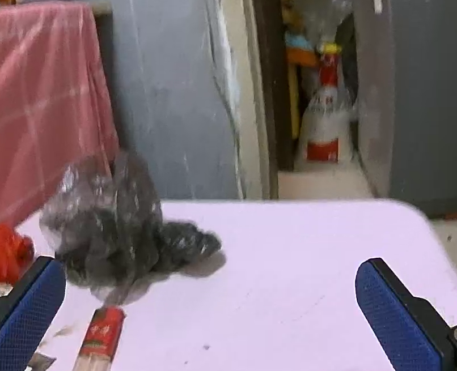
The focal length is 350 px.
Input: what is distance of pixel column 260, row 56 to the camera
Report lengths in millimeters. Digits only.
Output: 615
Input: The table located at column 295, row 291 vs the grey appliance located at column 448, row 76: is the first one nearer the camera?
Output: Yes.
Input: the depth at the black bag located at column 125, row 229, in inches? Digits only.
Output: 9.6
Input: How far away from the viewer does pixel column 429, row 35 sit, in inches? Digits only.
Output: 29.8
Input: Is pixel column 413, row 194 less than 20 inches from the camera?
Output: No.
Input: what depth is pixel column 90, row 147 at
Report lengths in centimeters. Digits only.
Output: 52.6
